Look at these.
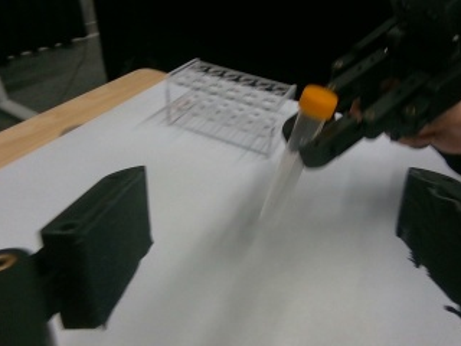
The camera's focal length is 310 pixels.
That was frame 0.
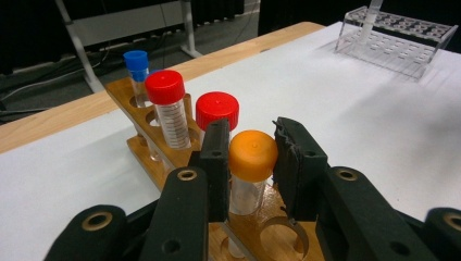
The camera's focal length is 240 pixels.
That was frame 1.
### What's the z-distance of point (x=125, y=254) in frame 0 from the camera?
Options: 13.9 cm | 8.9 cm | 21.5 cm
8.9 cm

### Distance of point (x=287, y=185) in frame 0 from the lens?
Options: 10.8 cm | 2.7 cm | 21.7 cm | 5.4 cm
21.7 cm

